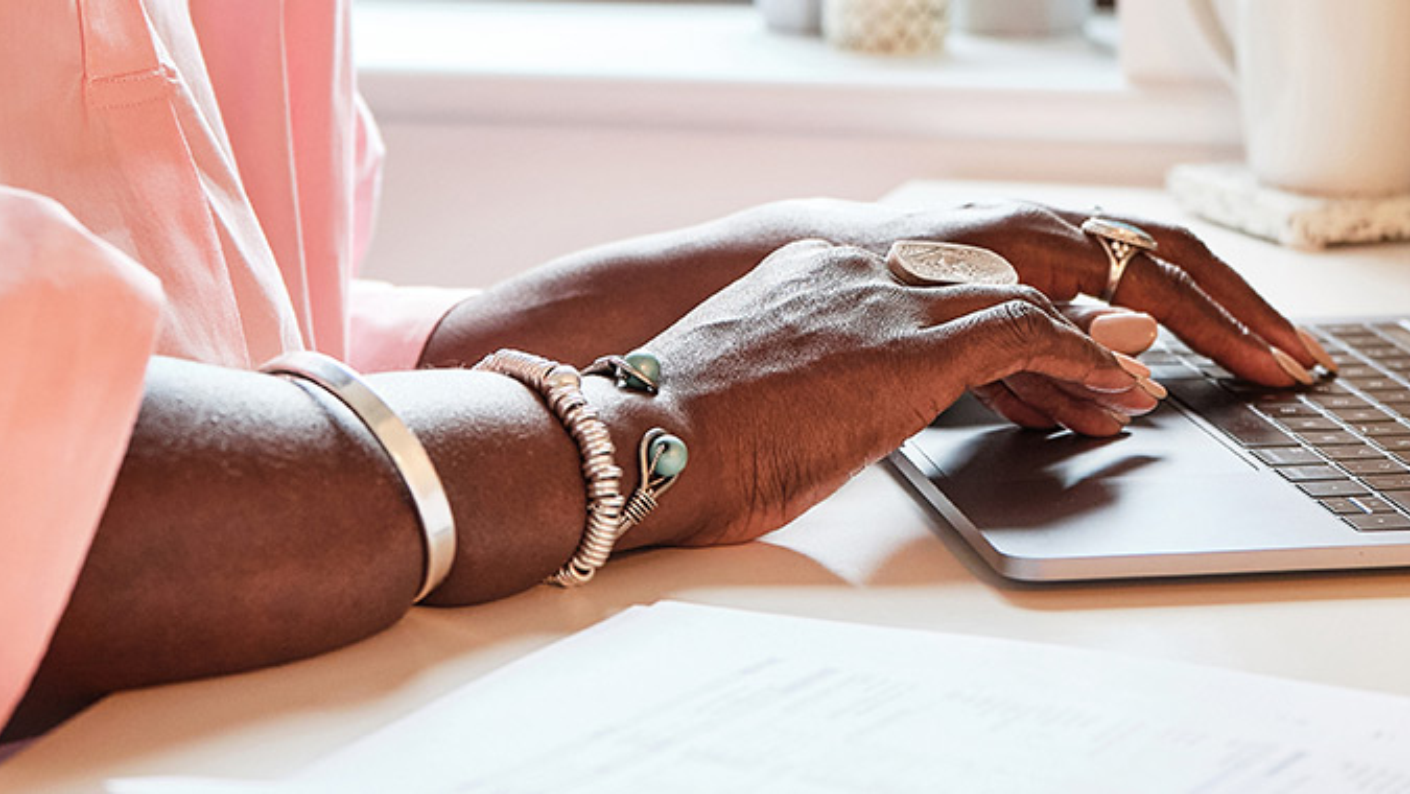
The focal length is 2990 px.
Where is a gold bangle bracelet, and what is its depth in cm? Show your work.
Location: (391, 454)
Edges: (312, 352), (448, 577)
Apparent size = √((448 - 312)² + (577 - 352)²) = 263 px
True size ≈ 6.3 cm
Distance from the camera = focal length × true size / apparent size = 2990 × 6.3 / 263 = 71.6 cm
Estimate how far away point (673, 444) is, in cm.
76.1
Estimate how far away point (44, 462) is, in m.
0.643
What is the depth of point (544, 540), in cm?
74.2
